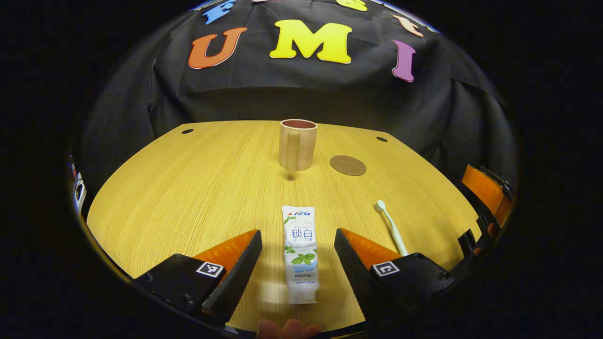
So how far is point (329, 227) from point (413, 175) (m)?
0.317
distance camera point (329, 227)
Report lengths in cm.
18.4
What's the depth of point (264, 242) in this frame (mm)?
156
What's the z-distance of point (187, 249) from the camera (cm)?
12.0
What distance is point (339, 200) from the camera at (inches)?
9.0
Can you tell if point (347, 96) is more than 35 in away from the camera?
No.
